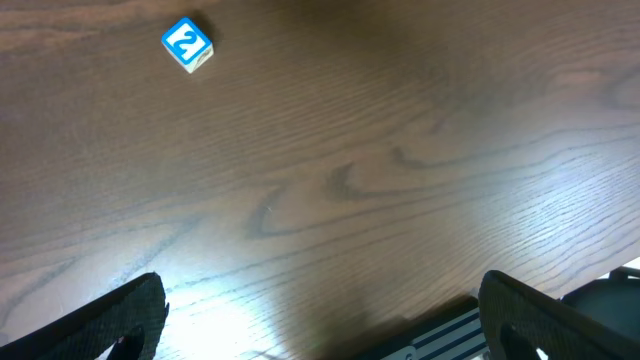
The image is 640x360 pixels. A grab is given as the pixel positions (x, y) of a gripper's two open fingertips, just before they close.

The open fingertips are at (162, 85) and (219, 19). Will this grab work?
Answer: Yes

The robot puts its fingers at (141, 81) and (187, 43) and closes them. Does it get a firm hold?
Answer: No

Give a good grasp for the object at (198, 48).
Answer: [[167, 68], [211, 31]]

